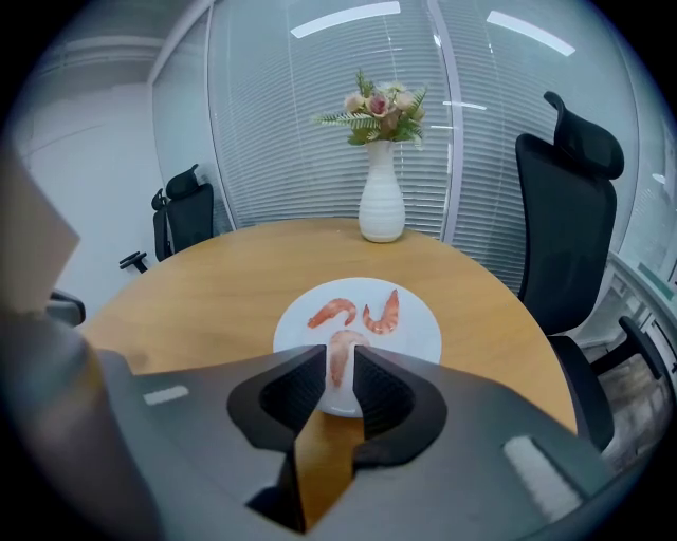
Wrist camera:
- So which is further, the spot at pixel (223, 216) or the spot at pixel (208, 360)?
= spot at pixel (223, 216)
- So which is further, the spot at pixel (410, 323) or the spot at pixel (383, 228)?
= spot at pixel (383, 228)
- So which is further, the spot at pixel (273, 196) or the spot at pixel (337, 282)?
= spot at pixel (273, 196)
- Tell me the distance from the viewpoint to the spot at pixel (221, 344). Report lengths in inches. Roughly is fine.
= 6
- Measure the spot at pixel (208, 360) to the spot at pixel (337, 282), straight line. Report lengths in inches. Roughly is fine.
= 7
